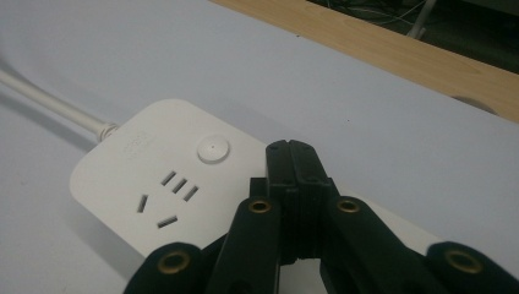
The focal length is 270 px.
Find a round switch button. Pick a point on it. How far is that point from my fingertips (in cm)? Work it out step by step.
Where the fingertips would meet: pixel (280, 162), depth: about 11.2 cm
Round switch button: pixel (212, 148), depth: about 12.0 cm
Forward = object depth - fingertip depth = 12.0 - 11.2 = 0.8 cm
Right of the fingertips: about -3.0 cm
Down from the fingertips: about -0.6 cm
Distance = sqrt(forward^2 + right^2 + down^2) = sqrt(0.8^2 + (-3.0)^2 + (-0.6)^2) = 3.2 cm
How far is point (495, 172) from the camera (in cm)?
15.7
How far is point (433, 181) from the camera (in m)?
0.151
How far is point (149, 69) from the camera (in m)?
0.200
